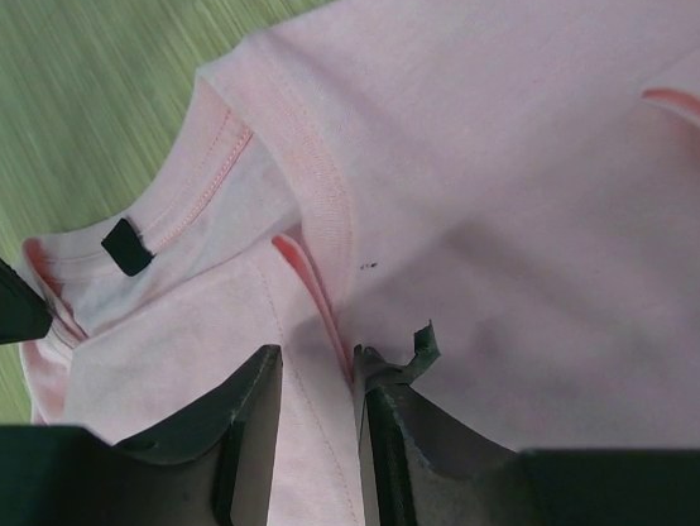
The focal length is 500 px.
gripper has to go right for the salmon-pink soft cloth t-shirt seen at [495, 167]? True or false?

True

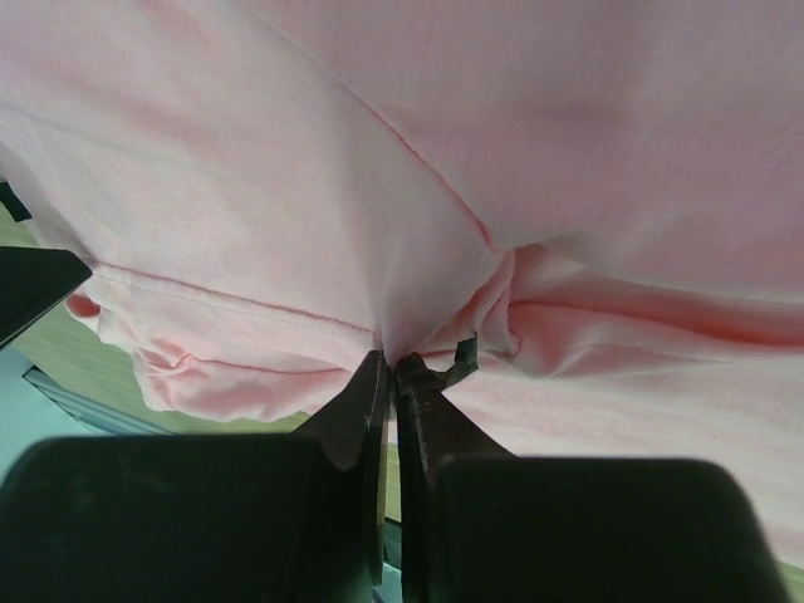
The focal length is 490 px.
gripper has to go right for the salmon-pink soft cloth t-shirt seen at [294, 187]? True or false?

False

